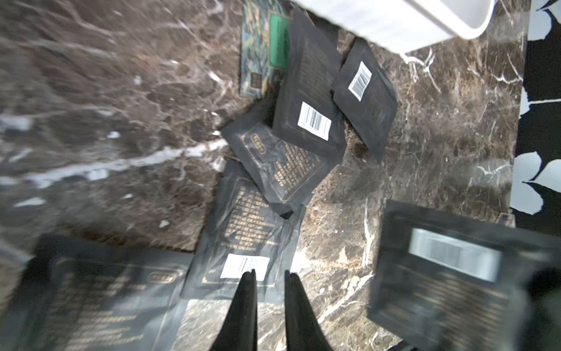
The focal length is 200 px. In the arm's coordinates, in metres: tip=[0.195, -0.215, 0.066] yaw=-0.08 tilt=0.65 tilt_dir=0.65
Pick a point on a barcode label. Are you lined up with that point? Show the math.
Barcode label: pixel (236, 264)
Spot straight below the gripper: (239, 242)
Offset right in the image ≈ -0.002 m
Offset up in the image ≈ -0.015 m
Image right, in the arm's axes = (cos(yaw), sin(yaw)) = (cos(-0.08), sin(-0.08)) = (0.997, -0.080)
Image up, in the arm's axes = (-sin(yaw), cos(yaw)) = (0.080, 0.997)
Move = offset right * image right + offset up * image up = -0.002 * (0.997, -0.080) + (-0.015) * (0.080, 0.997) = (-0.003, -0.015) m
Goal = tip + move = (0.195, -0.215) + (-0.003, -0.015) = (0.192, -0.230) m
Distance to move = sqrt((-0.003)^2 + (-0.015)^2) = 0.015 m
Lined up (within 0.02 m)? 0.015 < 0.02, so yes
